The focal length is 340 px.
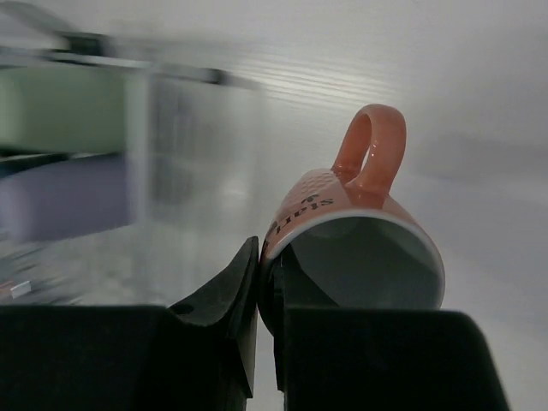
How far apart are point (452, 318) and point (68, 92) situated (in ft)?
1.00

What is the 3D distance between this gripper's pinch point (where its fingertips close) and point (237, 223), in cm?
20.8

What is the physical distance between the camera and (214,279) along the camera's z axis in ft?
0.31

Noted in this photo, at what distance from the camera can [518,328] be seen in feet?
0.86

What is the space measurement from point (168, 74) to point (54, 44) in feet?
0.34

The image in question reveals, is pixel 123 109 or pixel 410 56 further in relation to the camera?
pixel 123 109

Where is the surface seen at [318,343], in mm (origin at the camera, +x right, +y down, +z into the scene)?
(4, 13, 31)

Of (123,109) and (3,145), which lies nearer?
(3,145)

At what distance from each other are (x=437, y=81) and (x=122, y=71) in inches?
10.50

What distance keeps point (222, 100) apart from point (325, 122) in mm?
107

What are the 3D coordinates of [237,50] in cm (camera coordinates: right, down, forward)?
(-4.0, -14.1, 30.8)

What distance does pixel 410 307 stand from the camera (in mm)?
139

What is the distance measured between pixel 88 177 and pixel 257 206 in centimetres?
15.4

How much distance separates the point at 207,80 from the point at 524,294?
1.081 feet

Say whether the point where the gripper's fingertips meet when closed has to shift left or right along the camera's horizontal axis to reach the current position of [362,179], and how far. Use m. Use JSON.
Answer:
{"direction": "right", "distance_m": 0.036}

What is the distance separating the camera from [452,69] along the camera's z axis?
24.1 cm

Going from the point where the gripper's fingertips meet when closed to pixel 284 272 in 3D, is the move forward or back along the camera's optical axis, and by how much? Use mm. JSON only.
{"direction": "back", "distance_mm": 50}

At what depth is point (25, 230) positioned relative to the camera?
0.842 ft

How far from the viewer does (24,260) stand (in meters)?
0.55

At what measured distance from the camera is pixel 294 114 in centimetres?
29.9

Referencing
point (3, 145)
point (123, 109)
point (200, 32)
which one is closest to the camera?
point (3, 145)

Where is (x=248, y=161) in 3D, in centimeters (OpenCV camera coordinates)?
(-3.1, -4.1, 33.1)

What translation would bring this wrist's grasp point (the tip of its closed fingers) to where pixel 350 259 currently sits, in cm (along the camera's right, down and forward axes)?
(4.1, 1.0, 2.3)

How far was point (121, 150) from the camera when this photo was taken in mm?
327

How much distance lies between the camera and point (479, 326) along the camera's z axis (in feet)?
0.91

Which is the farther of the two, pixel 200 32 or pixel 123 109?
pixel 200 32

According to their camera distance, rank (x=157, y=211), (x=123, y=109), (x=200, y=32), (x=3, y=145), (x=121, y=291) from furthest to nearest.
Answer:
(x=121, y=291)
(x=157, y=211)
(x=200, y=32)
(x=123, y=109)
(x=3, y=145)
